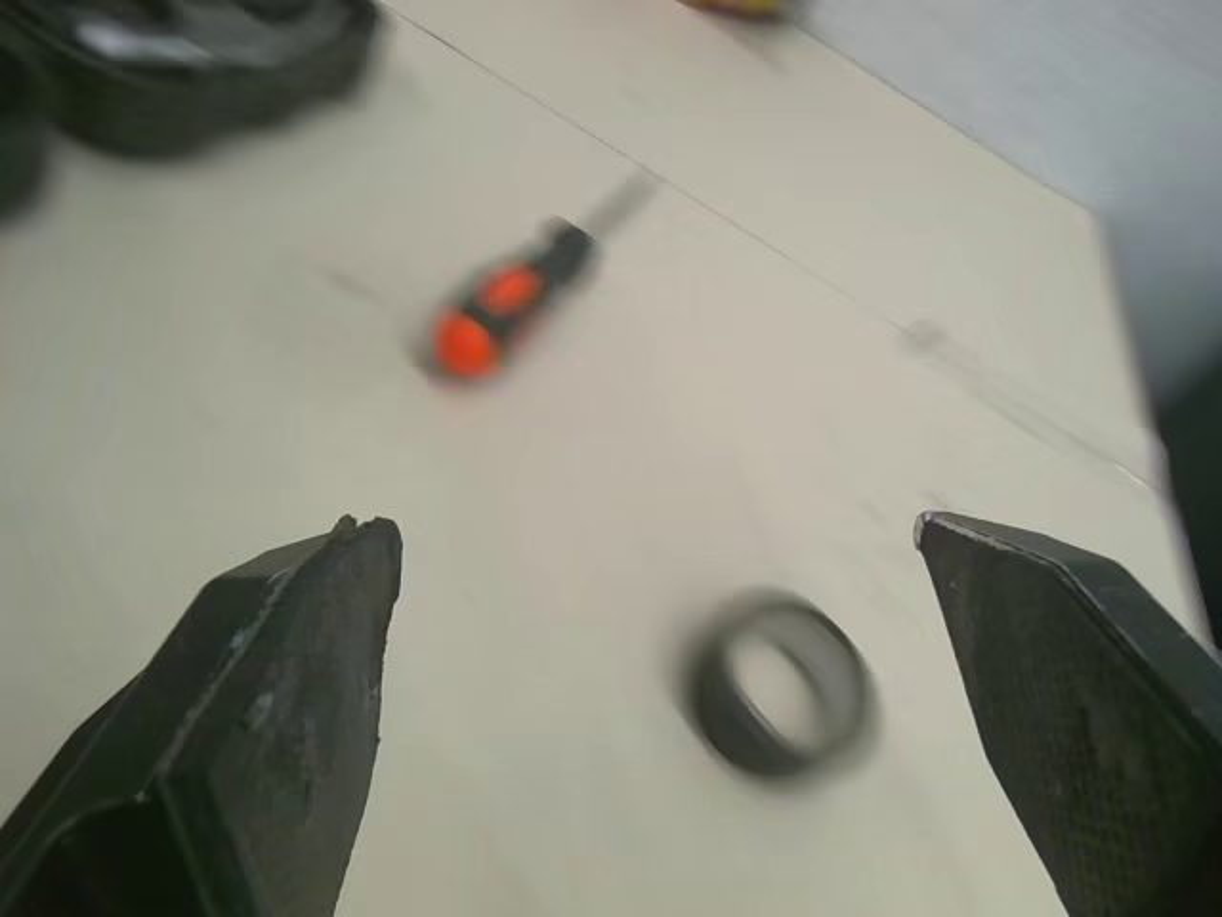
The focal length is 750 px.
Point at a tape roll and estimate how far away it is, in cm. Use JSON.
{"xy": [783, 621], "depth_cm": 22.4}
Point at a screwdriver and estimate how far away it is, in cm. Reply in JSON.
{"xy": [478, 333], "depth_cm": 23.9}
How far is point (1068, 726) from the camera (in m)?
0.069
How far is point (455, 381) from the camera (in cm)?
24.3
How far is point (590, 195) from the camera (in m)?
0.346
